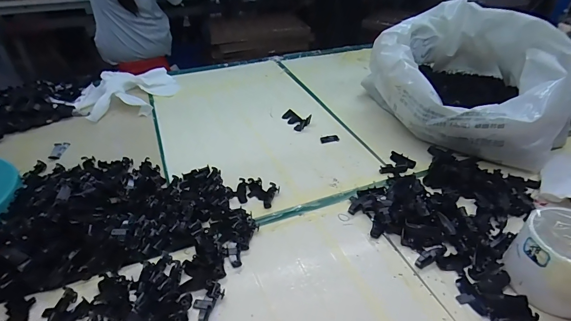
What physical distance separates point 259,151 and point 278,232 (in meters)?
0.182

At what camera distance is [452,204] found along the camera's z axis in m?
0.450

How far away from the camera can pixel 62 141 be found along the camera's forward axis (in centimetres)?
59.1

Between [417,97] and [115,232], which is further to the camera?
[417,97]

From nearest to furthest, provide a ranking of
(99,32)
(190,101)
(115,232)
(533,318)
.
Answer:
1. (533,318)
2. (115,232)
3. (190,101)
4. (99,32)

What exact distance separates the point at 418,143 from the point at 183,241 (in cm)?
42.3

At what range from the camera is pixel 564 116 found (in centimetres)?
49.5

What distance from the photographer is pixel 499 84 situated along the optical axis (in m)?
0.675

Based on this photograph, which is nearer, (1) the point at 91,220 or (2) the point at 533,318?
(2) the point at 533,318

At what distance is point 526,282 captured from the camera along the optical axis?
34.4 cm

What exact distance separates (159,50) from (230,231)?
1.834 meters

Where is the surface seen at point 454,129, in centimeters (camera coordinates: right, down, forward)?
(25.8, -4.8, 51.2)

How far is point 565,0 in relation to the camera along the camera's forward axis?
1.072 m

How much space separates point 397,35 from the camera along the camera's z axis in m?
0.589

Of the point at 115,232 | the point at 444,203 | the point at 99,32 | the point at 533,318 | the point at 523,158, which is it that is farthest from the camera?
the point at 99,32

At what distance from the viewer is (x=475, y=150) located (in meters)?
0.537

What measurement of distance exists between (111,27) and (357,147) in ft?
5.910

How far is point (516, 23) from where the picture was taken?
54.2 cm

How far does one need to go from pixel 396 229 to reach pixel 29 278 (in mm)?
414

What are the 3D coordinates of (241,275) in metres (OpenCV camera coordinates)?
(-0.049, 0.129, 0.376)

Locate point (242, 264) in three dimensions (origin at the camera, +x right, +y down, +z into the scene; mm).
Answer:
(-50, 120, 387)

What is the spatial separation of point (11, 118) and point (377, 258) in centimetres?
68.0

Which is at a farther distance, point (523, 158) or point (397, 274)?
point (523, 158)
